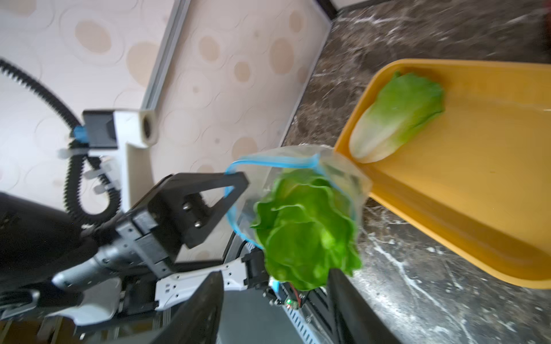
Distance from the fingertips to the yellow tray at (465, 181): 15.7 in.
